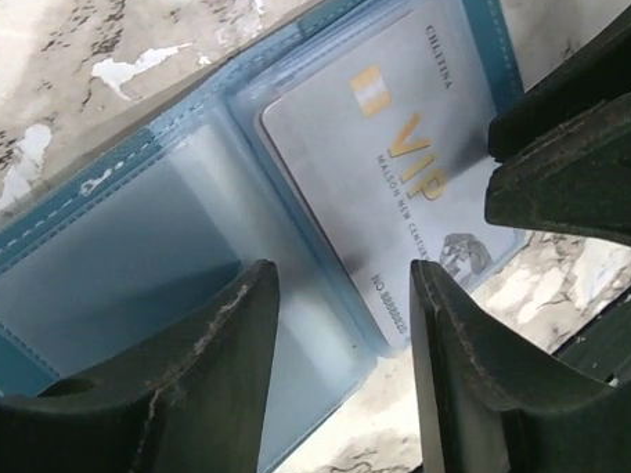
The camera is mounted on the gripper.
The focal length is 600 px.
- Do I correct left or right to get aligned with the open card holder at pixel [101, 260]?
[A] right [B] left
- [B] left
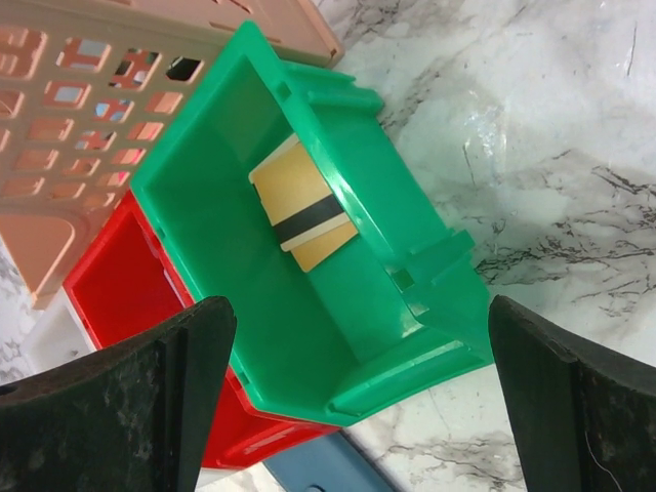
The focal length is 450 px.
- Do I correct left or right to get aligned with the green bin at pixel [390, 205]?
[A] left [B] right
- [B] right
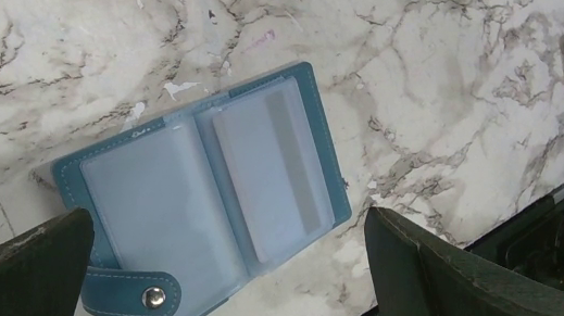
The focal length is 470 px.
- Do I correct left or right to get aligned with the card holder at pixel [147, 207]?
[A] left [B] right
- [A] left
